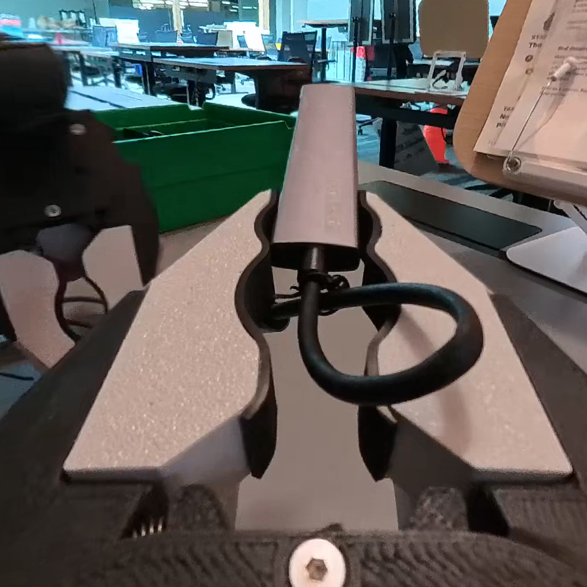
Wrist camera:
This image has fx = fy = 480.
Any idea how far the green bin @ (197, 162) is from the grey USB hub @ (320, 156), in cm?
I get 37.6 cm.
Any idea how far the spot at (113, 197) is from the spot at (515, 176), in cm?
I get 28.5 cm.
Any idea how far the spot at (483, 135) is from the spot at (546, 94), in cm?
I get 5.5 cm.
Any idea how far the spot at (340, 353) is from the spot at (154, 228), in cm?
I get 14.5 cm.
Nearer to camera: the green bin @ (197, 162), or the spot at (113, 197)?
the spot at (113, 197)
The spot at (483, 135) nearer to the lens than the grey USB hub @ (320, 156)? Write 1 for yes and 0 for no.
0
